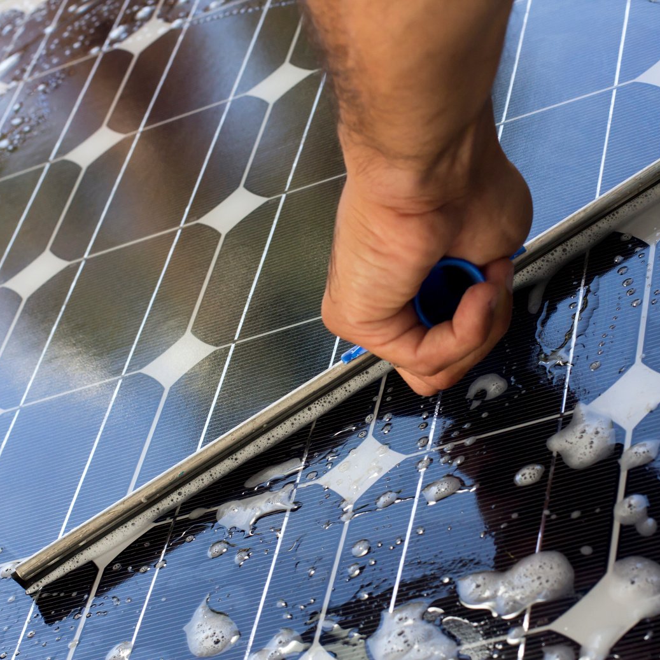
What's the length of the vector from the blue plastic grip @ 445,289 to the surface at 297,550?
About 12 cm

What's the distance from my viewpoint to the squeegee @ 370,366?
About 60 cm

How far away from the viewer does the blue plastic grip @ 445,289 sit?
About 56 cm

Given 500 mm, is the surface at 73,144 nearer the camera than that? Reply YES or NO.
NO

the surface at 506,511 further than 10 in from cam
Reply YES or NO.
YES

